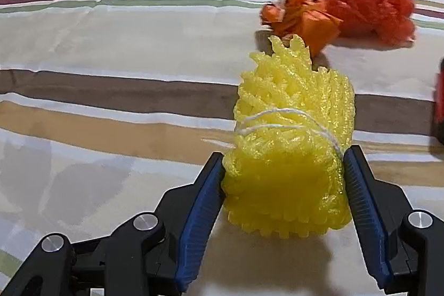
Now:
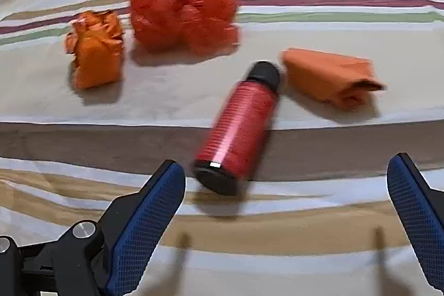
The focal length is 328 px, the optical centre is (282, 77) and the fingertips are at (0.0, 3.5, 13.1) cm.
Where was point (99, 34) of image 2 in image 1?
[321, 10]
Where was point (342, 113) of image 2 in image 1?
out of view
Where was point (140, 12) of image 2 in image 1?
out of view
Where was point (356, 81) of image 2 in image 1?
out of view
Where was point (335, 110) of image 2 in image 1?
out of view
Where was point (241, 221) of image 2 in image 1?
out of view
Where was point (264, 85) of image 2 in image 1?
out of view
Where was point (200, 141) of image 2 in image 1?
[422, 109]
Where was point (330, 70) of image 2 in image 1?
out of view
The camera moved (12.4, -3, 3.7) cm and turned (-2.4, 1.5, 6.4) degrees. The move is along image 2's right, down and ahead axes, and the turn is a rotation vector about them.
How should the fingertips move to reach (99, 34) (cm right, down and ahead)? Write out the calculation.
Match in image 1: (321, 10)
Lens distortion: too large to triangulate
Depth ≈ 17.4 cm
Right of the camera ≈ -10.9 cm
Down from the camera ≈ -2.6 cm
Offset = (right, down, depth) - fingertips = (-10.9, -2.6, 17.4) - (0.0, 3.5, 13.1) = (-10.9, -6.1, 4.3) cm
Between the fingers? no
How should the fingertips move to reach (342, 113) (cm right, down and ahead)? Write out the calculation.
Match in image 1: out of view, so can't triangulate
Depth ≈ 17.1 cm
Right of the camera = (x - centre x) * depth / focal length = (342 - 282) * 17.1 / 328 = 3.1 cm
Down from the camera = (y - centre y) * depth / focal length = (113 - 77) * 17.1 / 328 = 1.9 cm
Offset = (right, down, depth) - fingertips = (3.1, 1.9, 17.1) - (0.0, 3.5, 13.1) = (3.1, -1.6, 4.0) cm
Between the fingers? no
